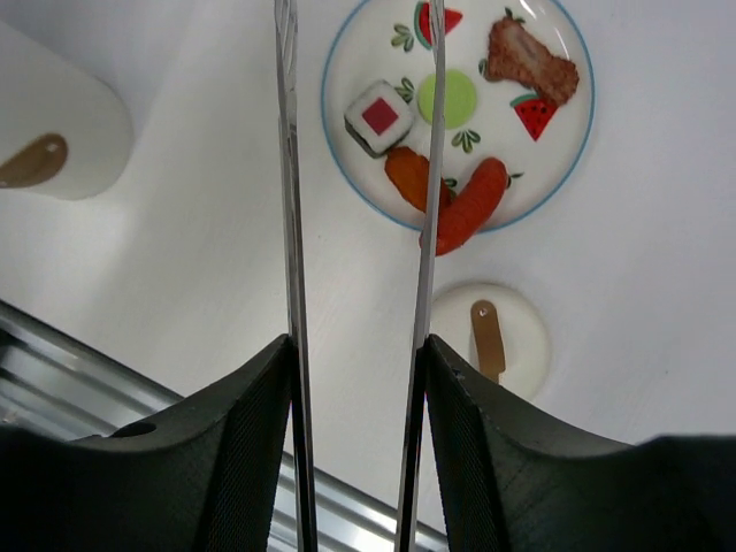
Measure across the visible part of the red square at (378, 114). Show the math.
Actual size ≈ 2.1 cm
Opposite edges: (370, 105), (389, 127)
Size in pixels = √((389 − 370)² + (127 − 105)²) = 29 px
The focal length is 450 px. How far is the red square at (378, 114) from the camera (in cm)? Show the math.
Distance from the camera = focal length × actual size / size in pixels = 450 × 2.1 / 29 = 32.6 cm
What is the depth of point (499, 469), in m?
0.068
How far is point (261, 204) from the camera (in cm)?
36.9
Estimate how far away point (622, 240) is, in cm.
35.7
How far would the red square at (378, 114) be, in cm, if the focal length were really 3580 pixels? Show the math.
Distance from the camera = focal length × actual size / size in pixels = 3580 × 2.1 / 29 = 259.2 cm
